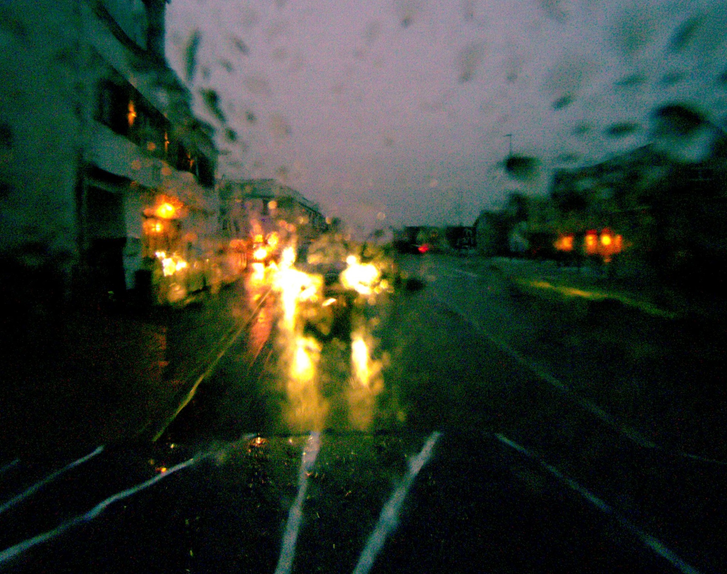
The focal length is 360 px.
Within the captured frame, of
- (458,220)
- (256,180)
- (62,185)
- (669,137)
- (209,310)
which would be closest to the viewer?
(62,185)

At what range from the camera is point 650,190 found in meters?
36.3

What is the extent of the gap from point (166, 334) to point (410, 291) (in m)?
8.61

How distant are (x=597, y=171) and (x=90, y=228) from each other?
56.6 meters

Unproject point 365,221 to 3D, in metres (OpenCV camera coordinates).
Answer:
(0.03, -2.47, 13.59)

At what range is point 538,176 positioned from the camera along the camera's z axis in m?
54.4

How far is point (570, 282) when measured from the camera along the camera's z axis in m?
13.6

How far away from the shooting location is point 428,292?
42.4ft

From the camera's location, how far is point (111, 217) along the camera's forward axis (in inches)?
362

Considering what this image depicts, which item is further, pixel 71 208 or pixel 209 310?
pixel 209 310

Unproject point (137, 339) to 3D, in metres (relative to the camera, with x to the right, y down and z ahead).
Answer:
(-4.11, 0.96, 6.13)

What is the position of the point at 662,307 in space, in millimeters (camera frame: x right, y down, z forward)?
(6196, 376, 8545)

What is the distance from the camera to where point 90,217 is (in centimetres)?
903

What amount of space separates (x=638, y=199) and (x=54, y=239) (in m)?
44.1

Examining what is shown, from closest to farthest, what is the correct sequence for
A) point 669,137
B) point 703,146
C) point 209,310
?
point 209,310
point 703,146
point 669,137

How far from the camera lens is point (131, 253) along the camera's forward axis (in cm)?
982

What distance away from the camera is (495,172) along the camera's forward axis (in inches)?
976

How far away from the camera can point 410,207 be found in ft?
43.5

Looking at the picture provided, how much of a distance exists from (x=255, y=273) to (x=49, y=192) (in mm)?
13371

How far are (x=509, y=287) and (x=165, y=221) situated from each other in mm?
12765

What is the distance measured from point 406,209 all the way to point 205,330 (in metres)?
8.68

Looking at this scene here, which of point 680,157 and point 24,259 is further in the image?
point 680,157

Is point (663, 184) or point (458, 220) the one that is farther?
point (458, 220)
